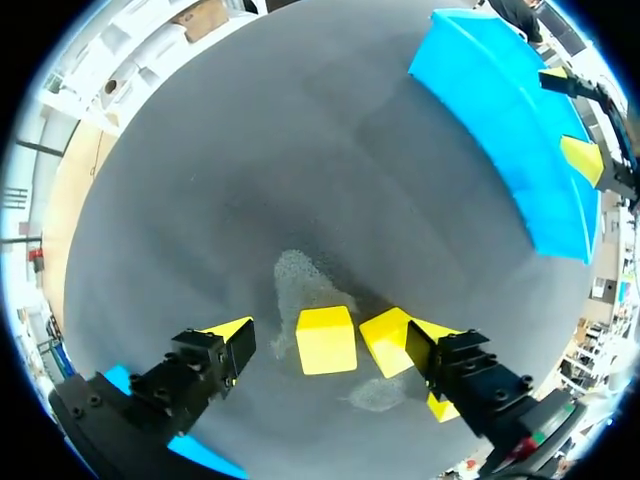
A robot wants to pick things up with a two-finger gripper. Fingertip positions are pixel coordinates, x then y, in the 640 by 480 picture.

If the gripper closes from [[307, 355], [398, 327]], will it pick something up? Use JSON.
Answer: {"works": false, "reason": "blocked"}

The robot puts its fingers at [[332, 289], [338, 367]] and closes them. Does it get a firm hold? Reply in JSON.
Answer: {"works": true}

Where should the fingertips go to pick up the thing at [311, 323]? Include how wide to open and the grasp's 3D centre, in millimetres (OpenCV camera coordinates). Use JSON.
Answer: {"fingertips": [[273, 327], [370, 302]], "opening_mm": 62, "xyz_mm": [-5, 43, 122]}

